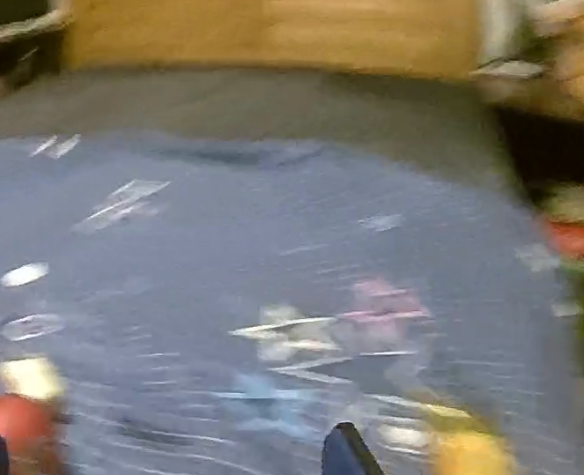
What distance separates the spot at pixel column 65, row 166 from the camera? I need it in mm. 881
What distance separates the spot at pixel column 442, row 53 from the camera? I need it in mm. 1653
What distance separates the spot at pixel column 407, row 274 from the camera? I need it in mm. 525
What distance separates the spot at pixel column 180, row 370 from the camera? I need it in mm. 388
What distance separates the spot at pixel column 312, row 74 from the camera? I need it in mm. 1623
What distance separates the spot at pixel column 139, row 152 from the camera? I need it in mm. 934
From where this photo was taken, how far away is the spot at pixel column 304, row 51? I need it in mm. 1755
